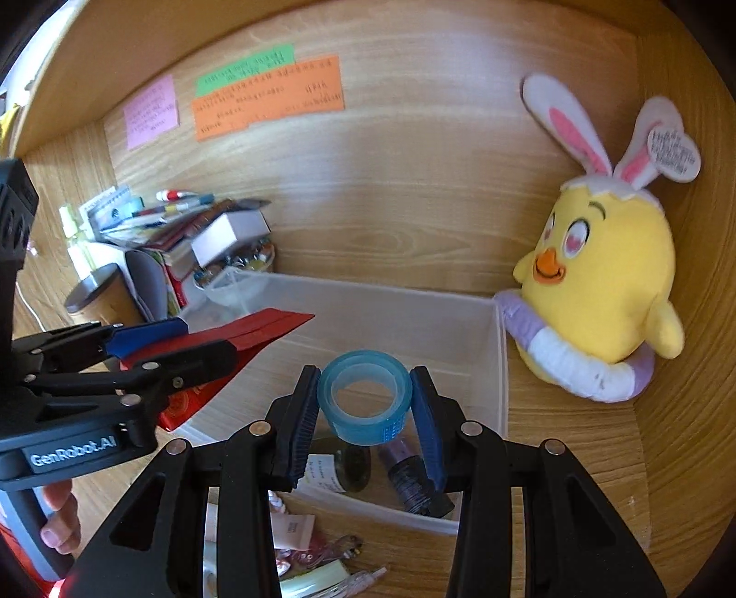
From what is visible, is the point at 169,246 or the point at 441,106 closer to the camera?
the point at 441,106

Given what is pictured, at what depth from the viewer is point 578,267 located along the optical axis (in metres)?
0.15

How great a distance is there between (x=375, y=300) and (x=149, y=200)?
0.44m

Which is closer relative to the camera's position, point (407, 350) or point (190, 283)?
point (407, 350)

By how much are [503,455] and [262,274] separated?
242 mm

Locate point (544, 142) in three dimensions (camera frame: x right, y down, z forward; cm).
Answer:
(17.6, -15.8, 20.0)

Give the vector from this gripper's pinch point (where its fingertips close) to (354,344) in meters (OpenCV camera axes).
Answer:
(-0.009, 0.001, 0.144)

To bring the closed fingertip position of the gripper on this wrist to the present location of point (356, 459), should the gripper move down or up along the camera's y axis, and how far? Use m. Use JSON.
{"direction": "down", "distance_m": 0.053}

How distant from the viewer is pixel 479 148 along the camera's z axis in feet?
0.75

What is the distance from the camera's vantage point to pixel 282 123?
25.8 centimetres

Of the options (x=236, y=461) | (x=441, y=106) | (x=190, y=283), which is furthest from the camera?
(x=190, y=283)

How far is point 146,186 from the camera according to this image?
34.9 centimetres

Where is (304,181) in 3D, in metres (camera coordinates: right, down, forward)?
(-0.067, -0.142, 0.299)

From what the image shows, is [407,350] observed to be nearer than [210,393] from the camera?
No

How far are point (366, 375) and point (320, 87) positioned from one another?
27.7cm

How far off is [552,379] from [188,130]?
48.0 centimetres

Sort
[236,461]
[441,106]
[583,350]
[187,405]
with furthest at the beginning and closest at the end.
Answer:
[441,106] → [583,350] → [187,405] → [236,461]

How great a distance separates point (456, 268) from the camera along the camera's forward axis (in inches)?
12.45

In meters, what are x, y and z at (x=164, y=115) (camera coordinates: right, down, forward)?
(-0.284, -0.273, 0.263)

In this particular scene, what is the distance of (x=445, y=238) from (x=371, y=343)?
5.55 inches

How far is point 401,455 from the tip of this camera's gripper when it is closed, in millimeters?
72

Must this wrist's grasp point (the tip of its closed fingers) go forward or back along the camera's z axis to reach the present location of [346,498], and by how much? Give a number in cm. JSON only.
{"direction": "back", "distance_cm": 2.6}

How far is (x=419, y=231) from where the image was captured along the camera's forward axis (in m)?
0.30

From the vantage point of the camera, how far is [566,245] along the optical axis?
0.535ft

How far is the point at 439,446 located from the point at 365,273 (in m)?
0.29

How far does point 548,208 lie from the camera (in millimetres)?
240

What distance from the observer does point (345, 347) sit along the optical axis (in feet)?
0.90
